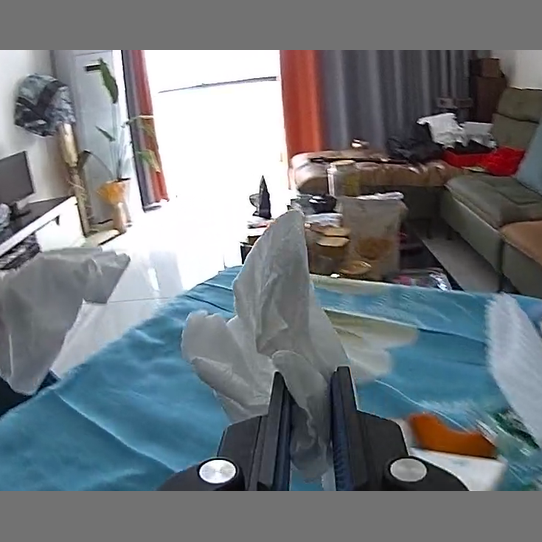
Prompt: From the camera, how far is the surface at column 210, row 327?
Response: 0.13 m

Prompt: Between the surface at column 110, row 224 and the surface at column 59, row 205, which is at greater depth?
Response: the surface at column 110, row 224

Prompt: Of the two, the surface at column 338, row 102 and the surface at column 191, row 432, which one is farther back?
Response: the surface at column 338, row 102

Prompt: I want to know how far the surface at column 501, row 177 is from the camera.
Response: 2.20 m

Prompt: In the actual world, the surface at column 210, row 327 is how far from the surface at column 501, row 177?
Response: 2.48 m

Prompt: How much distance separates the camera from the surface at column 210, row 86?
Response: 3.85 m

